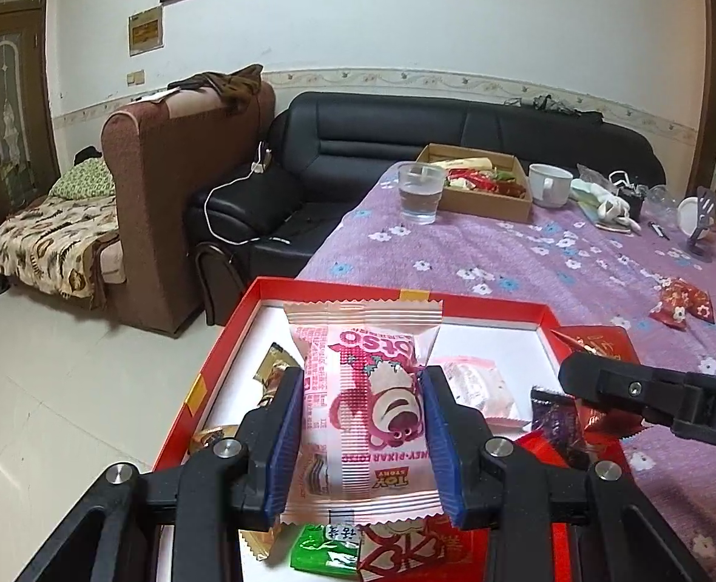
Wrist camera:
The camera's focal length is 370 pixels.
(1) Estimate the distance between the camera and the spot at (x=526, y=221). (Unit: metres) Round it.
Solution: approximately 0.5 m
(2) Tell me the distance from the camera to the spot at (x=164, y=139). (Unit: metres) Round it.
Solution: approximately 1.1 m
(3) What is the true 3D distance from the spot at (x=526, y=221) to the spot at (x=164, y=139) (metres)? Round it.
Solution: approximately 1.1 m
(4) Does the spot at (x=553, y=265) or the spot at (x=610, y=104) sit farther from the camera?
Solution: the spot at (x=610, y=104)
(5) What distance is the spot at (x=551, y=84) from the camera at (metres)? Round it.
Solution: approximately 1.5 m
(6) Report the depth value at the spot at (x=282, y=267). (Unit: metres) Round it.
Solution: approximately 1.3 m
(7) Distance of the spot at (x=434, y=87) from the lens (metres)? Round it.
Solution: approximately 1.6 m
